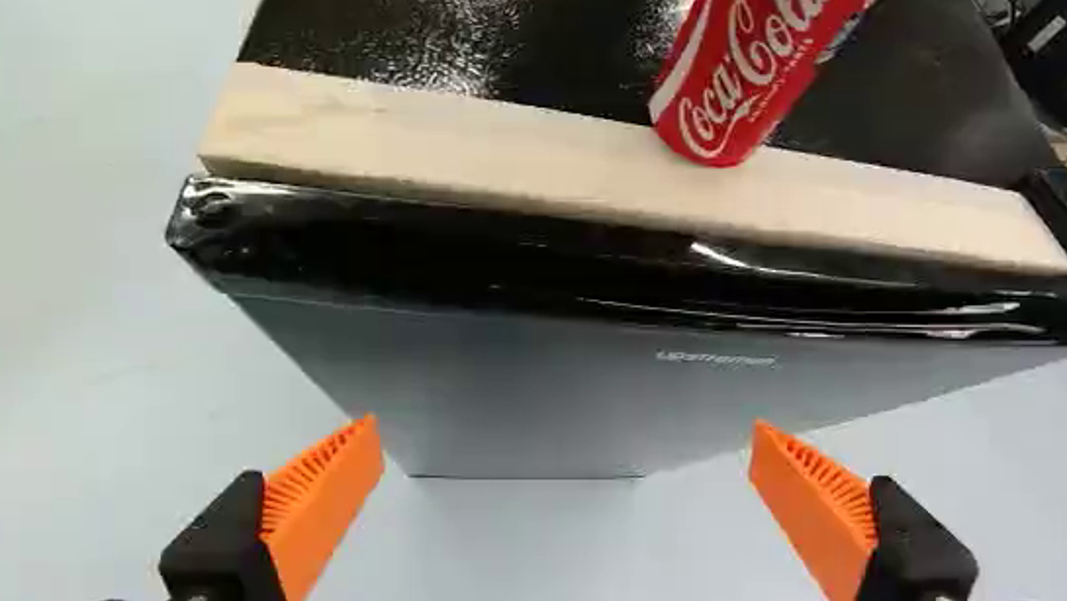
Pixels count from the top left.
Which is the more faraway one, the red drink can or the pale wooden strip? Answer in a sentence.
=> As for the red drink can and the pale wooden strip, the farther away is the pale wooden strip.
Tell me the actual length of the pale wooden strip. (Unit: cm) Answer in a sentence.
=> End to end, the pale wooden strip spans about 43.3 cm.
